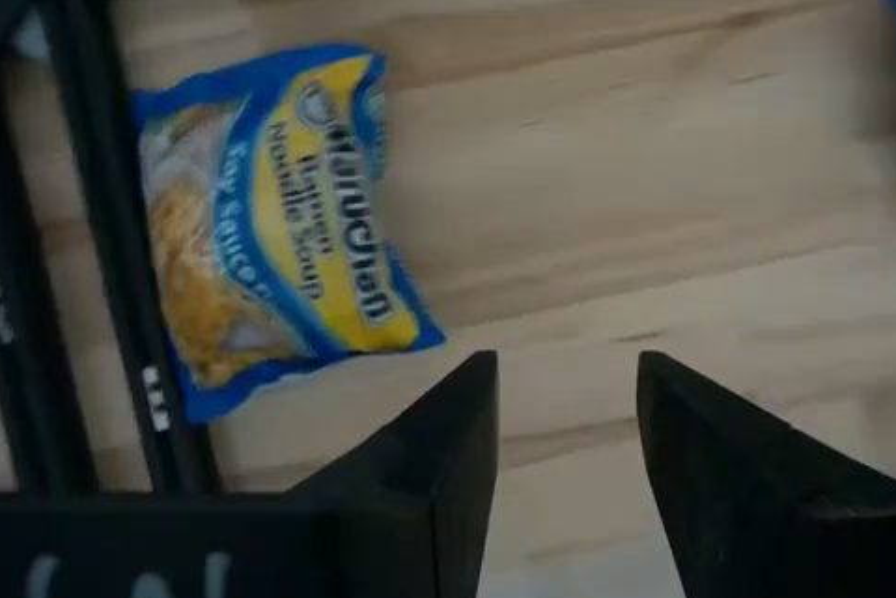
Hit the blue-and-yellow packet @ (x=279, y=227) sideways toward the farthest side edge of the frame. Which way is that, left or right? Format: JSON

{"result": "right"}

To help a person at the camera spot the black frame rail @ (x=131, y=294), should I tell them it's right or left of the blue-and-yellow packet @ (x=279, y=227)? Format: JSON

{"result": "left"}

